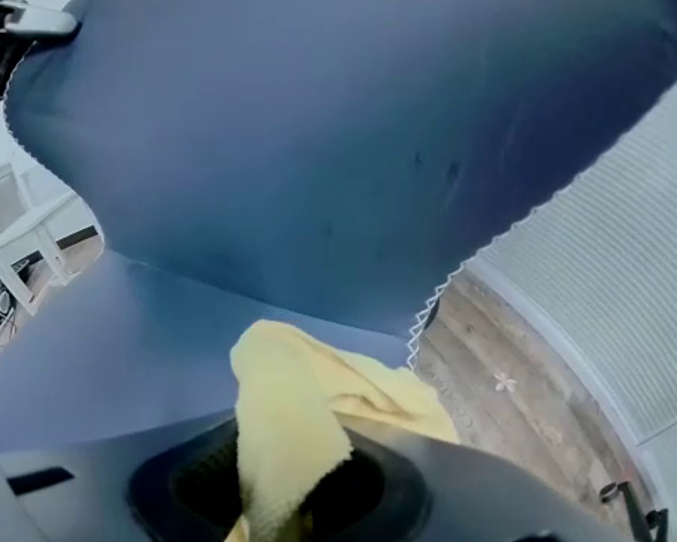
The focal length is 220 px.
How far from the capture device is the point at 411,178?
9.1 centimetres

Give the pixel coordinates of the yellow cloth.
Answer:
(285, 459)

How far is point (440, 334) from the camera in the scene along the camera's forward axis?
0.696m

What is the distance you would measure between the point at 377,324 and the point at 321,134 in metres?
0.109

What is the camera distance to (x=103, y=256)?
181mm

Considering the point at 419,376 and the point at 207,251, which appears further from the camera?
the point at 419,376

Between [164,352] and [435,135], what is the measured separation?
0.195m

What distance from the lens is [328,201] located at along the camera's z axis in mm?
106

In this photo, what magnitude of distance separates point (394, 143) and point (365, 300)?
8.2 cm

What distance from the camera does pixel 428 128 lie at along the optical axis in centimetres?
7.8

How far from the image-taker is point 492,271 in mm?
896

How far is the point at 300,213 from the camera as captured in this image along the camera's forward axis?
0.367ft

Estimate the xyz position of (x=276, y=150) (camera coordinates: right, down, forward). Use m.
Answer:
(-0.027, -0.057, 0.097)

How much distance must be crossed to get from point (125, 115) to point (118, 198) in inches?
3.10

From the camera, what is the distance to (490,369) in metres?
0.606

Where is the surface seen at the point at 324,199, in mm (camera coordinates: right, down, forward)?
(-6, -34, 106)

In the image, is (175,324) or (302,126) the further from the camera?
(175,324)

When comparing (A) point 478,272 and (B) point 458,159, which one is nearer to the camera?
(B) point 458,159
